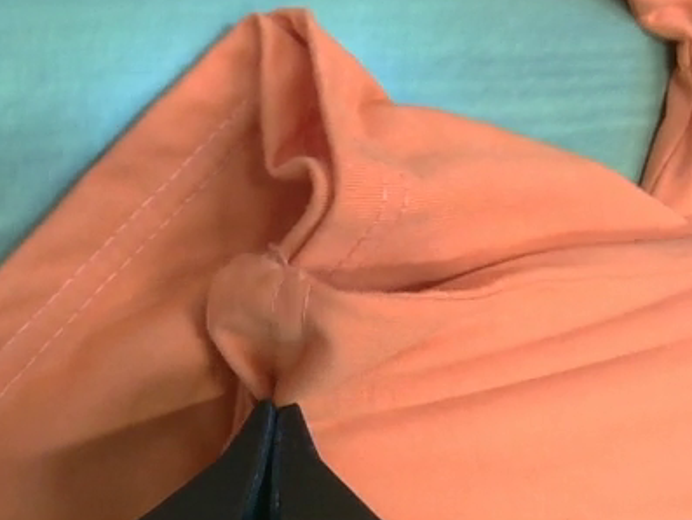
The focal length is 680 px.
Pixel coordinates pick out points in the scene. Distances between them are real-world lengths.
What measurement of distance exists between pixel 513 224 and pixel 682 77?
0.290 ft

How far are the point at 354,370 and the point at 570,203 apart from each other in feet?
0.262

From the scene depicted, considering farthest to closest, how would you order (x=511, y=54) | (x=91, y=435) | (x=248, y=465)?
(x=511, y=54)
(x=91, y=435)
(x=248, y=465)

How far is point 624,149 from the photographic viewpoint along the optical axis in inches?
8.67

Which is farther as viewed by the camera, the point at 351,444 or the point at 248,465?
the point at 351,444

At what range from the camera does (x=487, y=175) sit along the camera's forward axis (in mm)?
174

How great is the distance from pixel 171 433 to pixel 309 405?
0.106ft

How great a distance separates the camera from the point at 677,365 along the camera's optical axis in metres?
0.225

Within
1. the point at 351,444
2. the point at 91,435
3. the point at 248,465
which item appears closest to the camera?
the point at 248,465

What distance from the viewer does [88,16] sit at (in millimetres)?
136

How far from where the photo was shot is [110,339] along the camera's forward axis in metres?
0.140

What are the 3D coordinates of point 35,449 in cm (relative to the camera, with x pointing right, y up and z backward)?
(-6.4, -3.9, -13.3)

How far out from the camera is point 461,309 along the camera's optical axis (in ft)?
0.556

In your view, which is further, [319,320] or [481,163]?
[481,163]

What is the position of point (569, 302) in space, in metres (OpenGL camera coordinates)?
(0.061, -0.012, -0.190)

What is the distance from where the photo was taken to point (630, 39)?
218 mm

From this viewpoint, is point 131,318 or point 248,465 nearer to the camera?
point 248,465

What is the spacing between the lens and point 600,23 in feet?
0.693

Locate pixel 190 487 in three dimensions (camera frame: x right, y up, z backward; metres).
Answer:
(-0.022, -0.032, -0.092)

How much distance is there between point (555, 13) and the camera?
20.1 cm

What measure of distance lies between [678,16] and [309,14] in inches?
5.03
